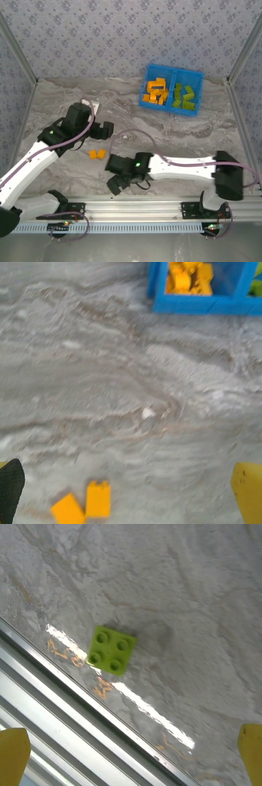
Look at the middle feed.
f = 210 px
> Checking: how far is the bright blue bin located at (206, 304) from my camera right now in m? Answer in a sentence.
It's roughly 0.392 meters from the lens.
> Let me know the depth of the spot at pixel (223, 289). (Unit: m) Answer in a sentence.
I'd estimate 0.417 meters.
> How far off is the spot at pixel (168, 447) from whoever took this picture in m? Tell me briefly.
Depth: 0.336 meters.
> What's the z-distance of the spot at pixel (110, 378) from the camera in m? Tell me briefly.
Approximately 0.363 meters.
> How far from the camera would you say the spot at pixel (123, 293) is in m? Tell me briefly.
Depth: 0.436 meters.
> So how far is the bright blue bin located at (206, 304) from the spot at pixel (168, 447) in m? Tell me briefly.
Just about 0.264 meters.
> Estimate the camera's range to the spot at pixel (89, 327). (Unit: m) Tell me briefly.
Somewhere near 0.394 meters.
